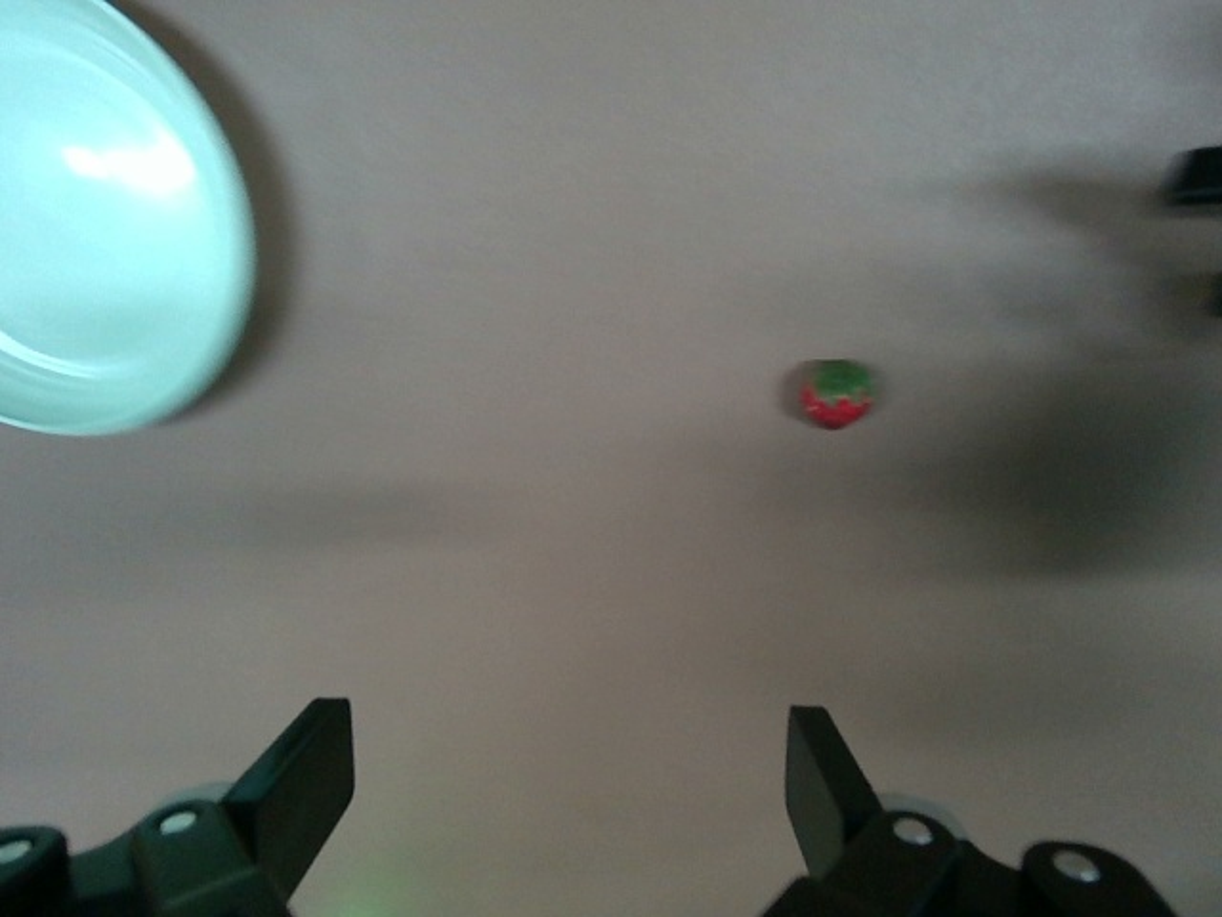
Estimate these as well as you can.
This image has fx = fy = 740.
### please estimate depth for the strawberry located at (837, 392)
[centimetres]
Its depth is about 35.0 centimetres.

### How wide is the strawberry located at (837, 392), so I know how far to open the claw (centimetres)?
3.5 centimetres wide.

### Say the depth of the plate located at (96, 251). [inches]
It's about 13.3 inches away.

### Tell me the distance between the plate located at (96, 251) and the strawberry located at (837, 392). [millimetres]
That's roughly 351 millimetres.

